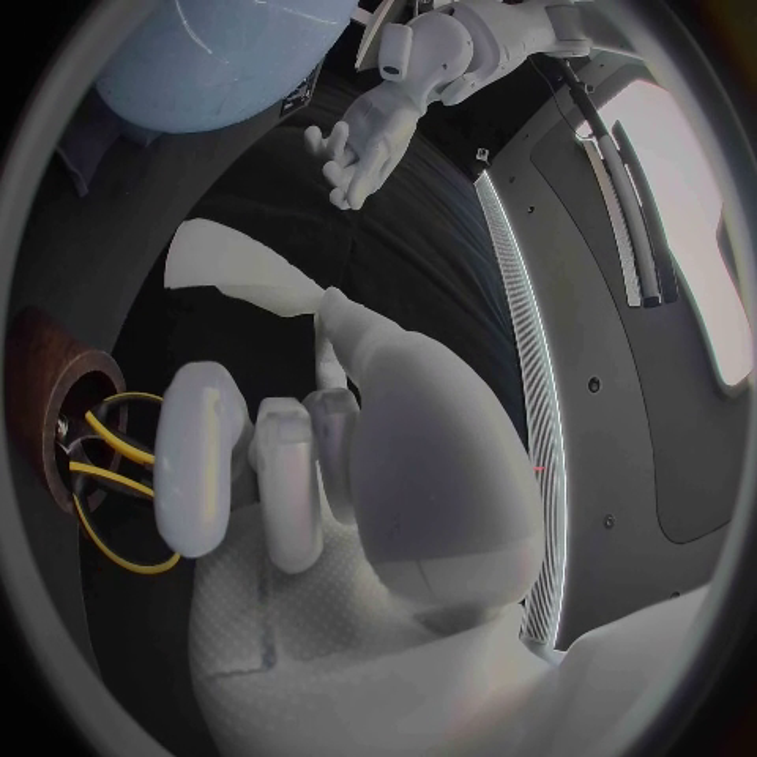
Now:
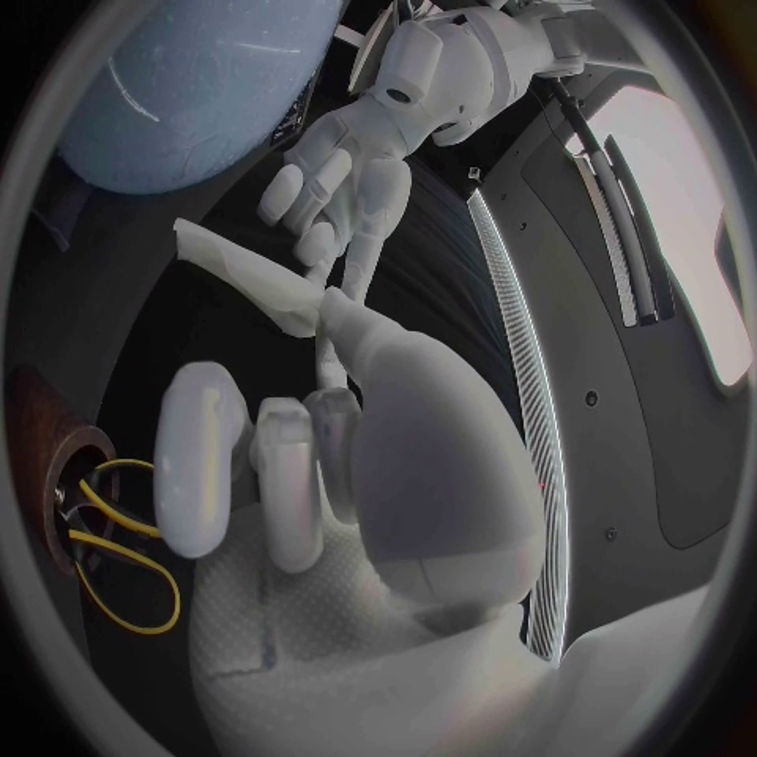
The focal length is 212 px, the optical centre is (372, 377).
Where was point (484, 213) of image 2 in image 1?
[492, 195]
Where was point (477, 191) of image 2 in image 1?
[484, 173]
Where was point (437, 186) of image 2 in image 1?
[444, 166]
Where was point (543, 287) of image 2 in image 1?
[549, 271]
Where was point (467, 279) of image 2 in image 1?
[473, 259]
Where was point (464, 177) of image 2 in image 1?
[472, 158]
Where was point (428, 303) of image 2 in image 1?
[433, 280]
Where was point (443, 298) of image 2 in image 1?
[449, 276]
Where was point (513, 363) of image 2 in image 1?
[517, 345]
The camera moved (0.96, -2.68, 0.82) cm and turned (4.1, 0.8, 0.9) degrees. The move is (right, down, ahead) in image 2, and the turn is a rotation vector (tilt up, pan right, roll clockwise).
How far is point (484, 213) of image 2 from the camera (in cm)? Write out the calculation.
Same point in image 1: (492, 195)
Lens distortion: too large to triangulate
Depth by eye ≈ 205.2 cm
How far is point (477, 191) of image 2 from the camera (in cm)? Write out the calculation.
Same point in image 1: (484, 173)
Lens distortion: too large to triangulate
Depth by eye ≈ 227.0 cm
